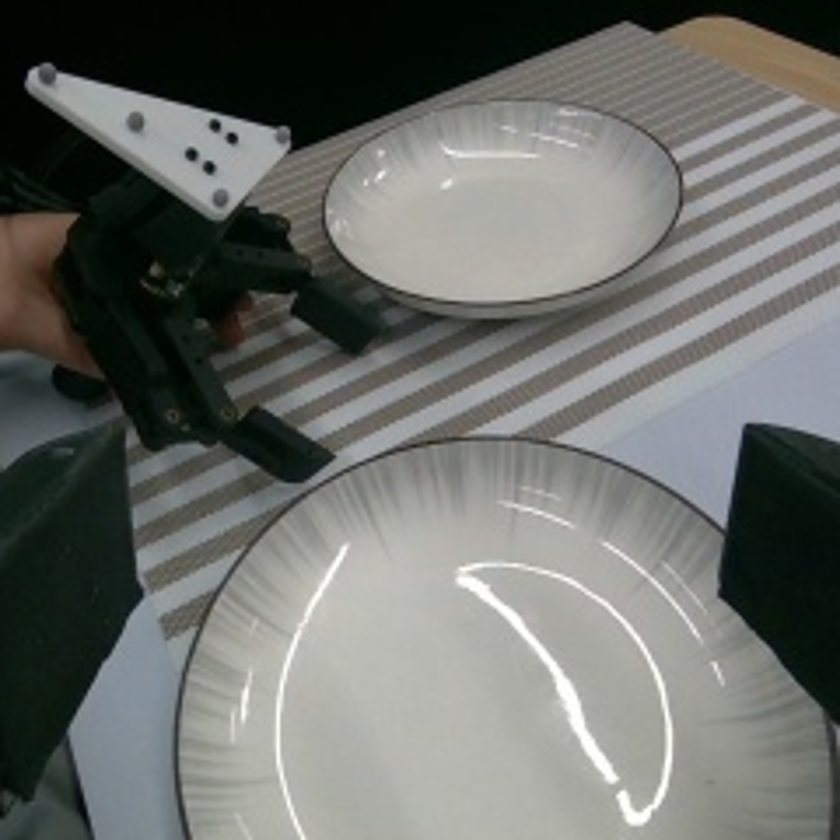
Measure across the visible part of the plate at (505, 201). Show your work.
Real size ≈ 17.6 cm
Edges: (323, 210), (677, 210)
Size in the image = 677 − 323 = 354 px
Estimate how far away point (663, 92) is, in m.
0.486
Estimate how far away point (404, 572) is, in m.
0.272
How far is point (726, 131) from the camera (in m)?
0.447
